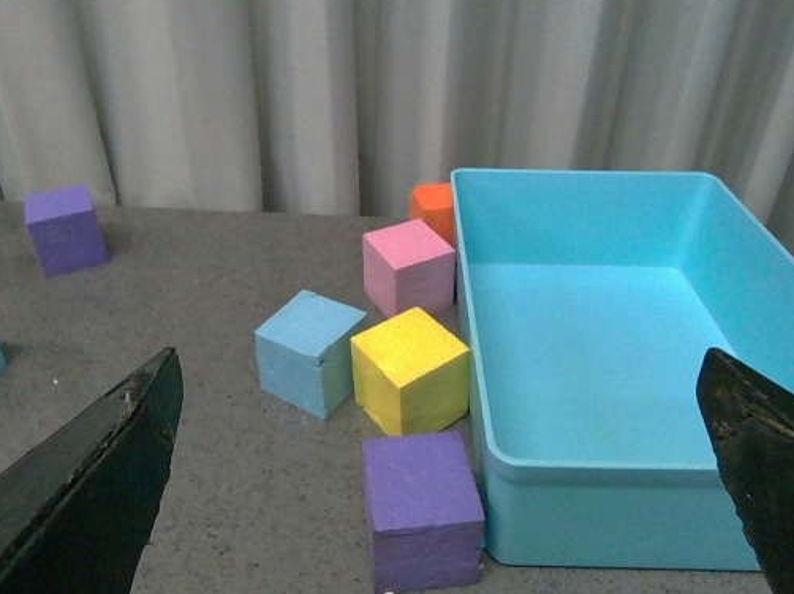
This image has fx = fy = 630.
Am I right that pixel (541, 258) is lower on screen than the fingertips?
no
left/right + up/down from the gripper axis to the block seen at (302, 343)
5.9 centimeters left and 22.1 centimeters down
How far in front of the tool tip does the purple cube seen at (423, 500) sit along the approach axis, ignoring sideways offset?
13.5 centimeters
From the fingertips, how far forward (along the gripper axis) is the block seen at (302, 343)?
26.0 centimeters
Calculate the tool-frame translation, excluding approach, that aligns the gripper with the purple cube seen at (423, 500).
1.6 centimeters right and 21.8 centimeters down
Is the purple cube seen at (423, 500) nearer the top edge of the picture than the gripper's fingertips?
no
